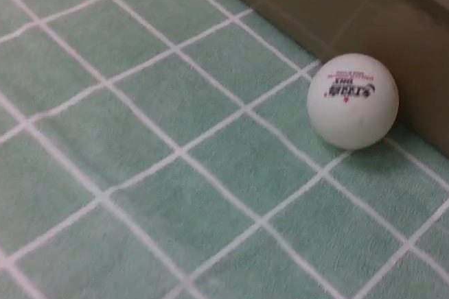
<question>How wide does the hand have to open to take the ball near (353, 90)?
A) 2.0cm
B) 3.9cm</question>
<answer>B</answer>
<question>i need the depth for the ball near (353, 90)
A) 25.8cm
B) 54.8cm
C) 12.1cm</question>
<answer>A</answer>
